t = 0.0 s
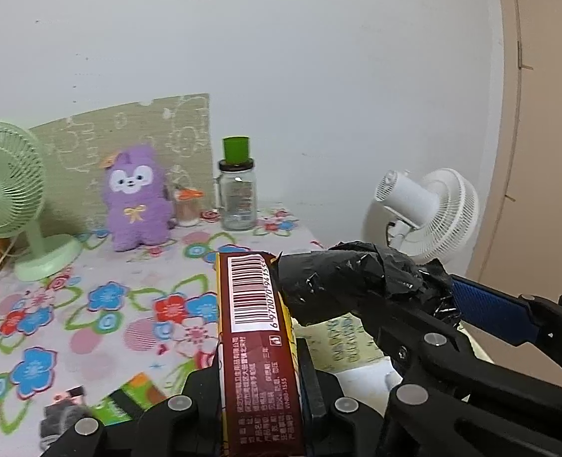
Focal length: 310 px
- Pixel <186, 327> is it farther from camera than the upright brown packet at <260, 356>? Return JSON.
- {"estimate": true}
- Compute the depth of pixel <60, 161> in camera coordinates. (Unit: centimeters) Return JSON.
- {"estimate_cm": 55.4}
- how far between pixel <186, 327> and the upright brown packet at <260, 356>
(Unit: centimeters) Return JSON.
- {"estimate_cm": 32.7}
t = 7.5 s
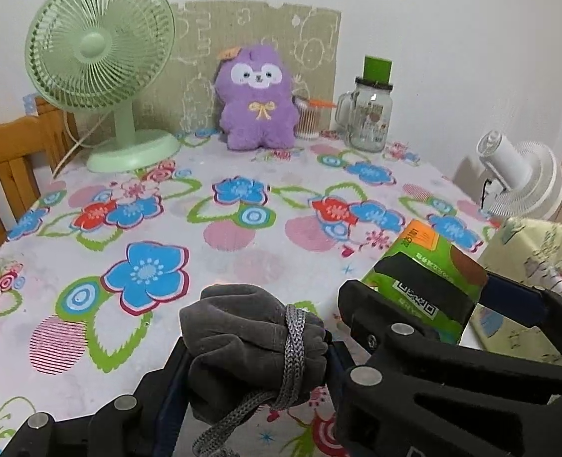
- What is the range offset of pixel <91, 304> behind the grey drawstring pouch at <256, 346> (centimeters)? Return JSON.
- {"estimate_cm": 12.0}
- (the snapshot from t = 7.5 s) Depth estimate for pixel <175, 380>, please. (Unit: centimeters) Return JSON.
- {"estimate_cm": 7.7}
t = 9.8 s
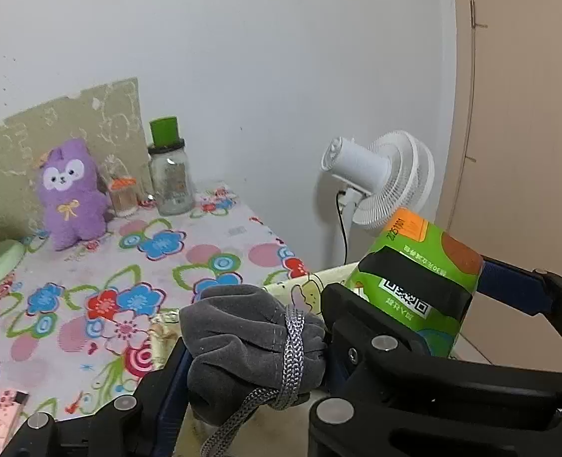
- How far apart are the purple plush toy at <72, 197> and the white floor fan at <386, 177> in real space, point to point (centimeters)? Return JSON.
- {"estimate_cm": 68.6}
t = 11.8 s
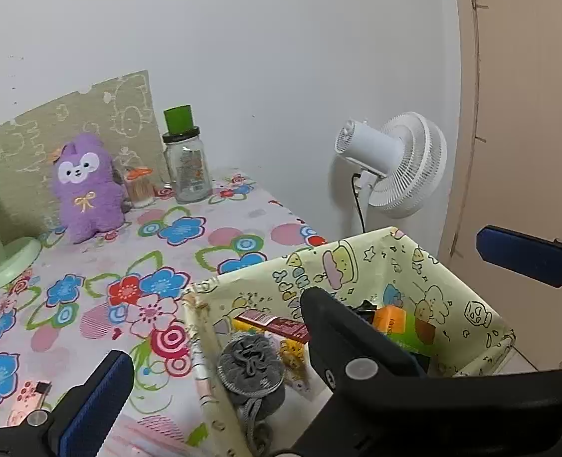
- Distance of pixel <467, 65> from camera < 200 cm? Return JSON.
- {"estimate": true}
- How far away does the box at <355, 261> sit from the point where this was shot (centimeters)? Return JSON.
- {"estimate_cm": 26.1}
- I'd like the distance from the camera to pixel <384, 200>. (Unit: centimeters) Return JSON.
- {"estimate_cm": 73.3}
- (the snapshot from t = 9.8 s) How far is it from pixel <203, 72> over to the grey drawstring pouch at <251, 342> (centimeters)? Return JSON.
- {"estimate_cm": 66.0}
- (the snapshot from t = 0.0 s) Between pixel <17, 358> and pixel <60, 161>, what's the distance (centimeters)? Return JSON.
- {"estimate_cm": 45.1}
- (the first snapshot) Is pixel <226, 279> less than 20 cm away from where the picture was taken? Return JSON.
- {"estimate": true}
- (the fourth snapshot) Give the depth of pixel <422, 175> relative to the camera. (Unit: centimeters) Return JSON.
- {"estimate_cm": 63.3}
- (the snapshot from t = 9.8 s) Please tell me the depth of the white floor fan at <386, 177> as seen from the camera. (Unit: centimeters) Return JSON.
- {"estimate_cm": 71.5}
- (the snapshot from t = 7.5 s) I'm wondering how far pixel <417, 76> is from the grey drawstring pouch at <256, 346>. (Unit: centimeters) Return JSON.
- {"estimate_cm": 76.0}
